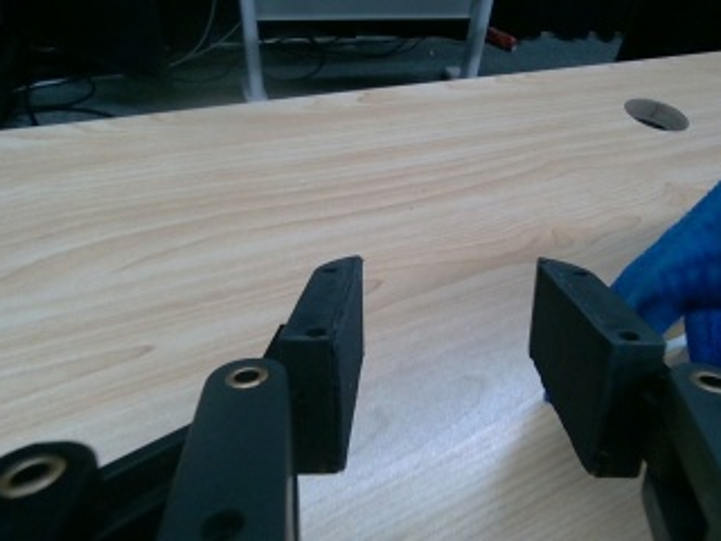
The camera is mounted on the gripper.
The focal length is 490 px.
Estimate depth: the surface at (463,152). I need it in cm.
30.8 centimeters
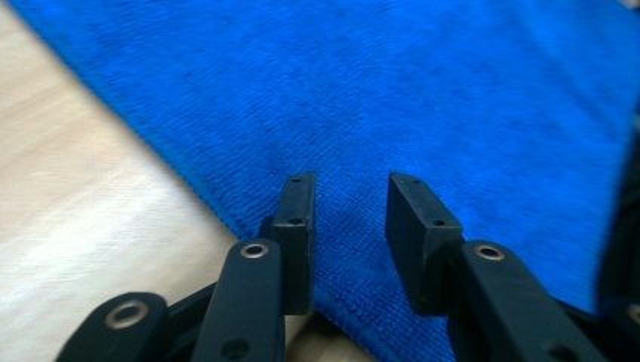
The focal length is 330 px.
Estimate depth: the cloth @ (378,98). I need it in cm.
17.9 centimeters
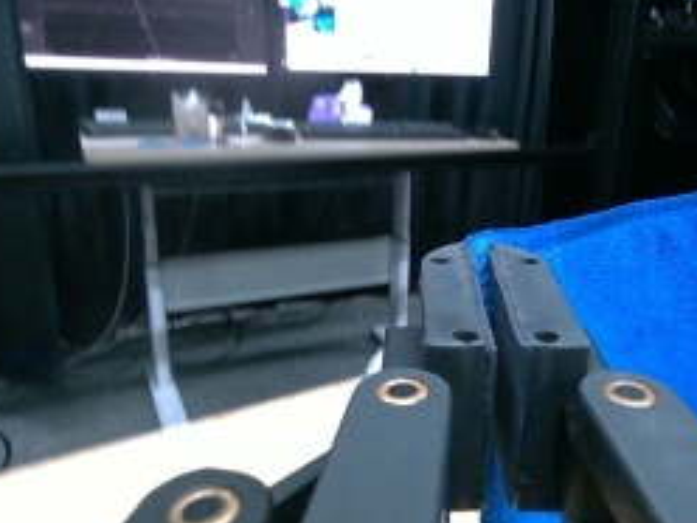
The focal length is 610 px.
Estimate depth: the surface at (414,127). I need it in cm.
157.3 centimeters
